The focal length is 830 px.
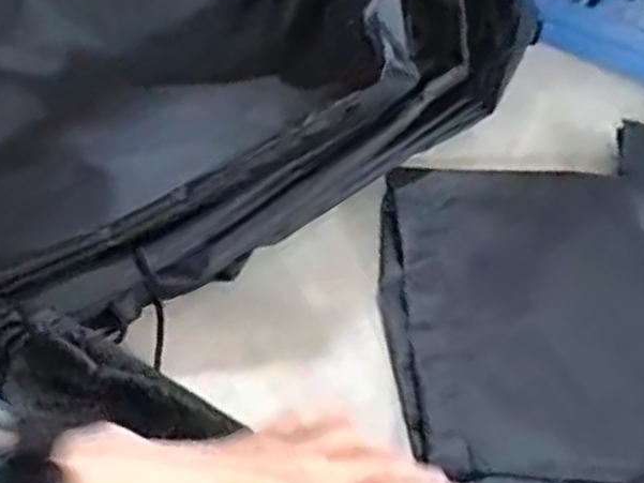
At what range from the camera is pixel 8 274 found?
45.5 cm

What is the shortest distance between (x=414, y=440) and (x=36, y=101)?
35.0 cm

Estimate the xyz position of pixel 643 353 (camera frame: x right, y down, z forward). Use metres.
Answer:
(0.193, 0.069, 0.543)

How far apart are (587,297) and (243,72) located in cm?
29.7

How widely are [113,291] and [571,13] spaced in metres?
0.568

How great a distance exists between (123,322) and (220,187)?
102 mm

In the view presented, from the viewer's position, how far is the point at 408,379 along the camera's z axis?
1.706 ft

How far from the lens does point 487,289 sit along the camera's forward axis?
0.567 metres

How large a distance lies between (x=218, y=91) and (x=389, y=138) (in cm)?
13.7

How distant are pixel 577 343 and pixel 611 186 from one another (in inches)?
6.03

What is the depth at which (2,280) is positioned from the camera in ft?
1.492

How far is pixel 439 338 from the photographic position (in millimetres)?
542

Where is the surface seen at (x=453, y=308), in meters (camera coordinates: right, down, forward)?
(0.082, 0.044, 0.555)

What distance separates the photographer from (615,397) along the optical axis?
52.1 centimetres

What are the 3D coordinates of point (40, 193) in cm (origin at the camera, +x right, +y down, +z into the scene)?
(-18.6, -3.2, 52.3)

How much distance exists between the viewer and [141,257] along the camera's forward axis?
1.581 ft

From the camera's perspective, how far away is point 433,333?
0.543 m

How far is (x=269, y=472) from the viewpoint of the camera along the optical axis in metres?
0.345
